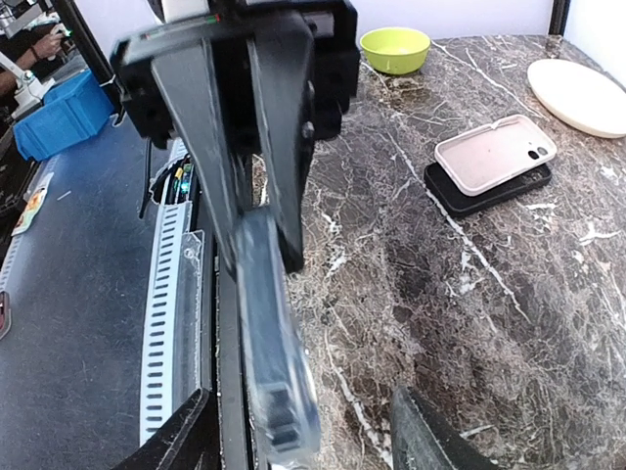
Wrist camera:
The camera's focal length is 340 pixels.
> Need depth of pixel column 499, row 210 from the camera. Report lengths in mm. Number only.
314
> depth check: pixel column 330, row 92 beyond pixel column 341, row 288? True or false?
False
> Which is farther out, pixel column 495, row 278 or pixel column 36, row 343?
pixel column 36, row 343
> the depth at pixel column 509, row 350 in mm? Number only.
238
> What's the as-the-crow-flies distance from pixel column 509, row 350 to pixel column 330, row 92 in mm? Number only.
248
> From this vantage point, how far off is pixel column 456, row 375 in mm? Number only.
239
